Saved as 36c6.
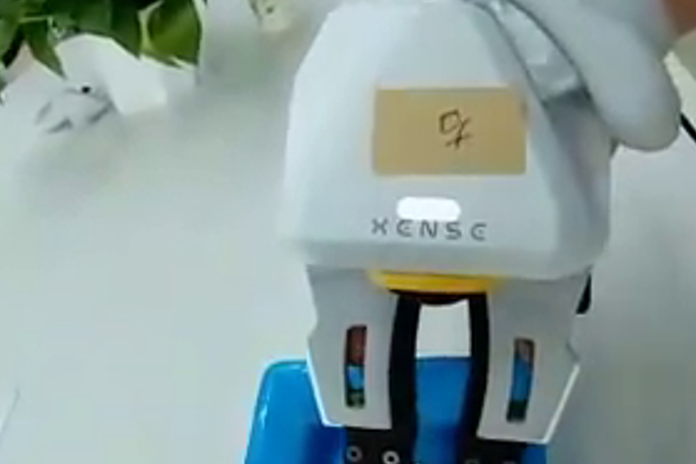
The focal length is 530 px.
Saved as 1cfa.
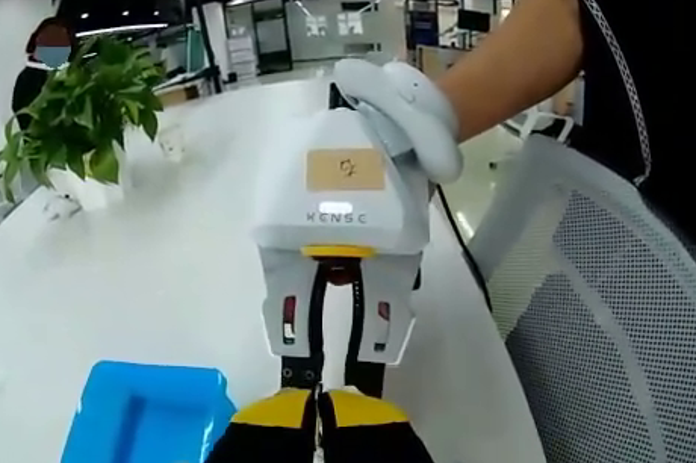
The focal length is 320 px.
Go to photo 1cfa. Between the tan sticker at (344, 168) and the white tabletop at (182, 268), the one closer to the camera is the tan sticker.
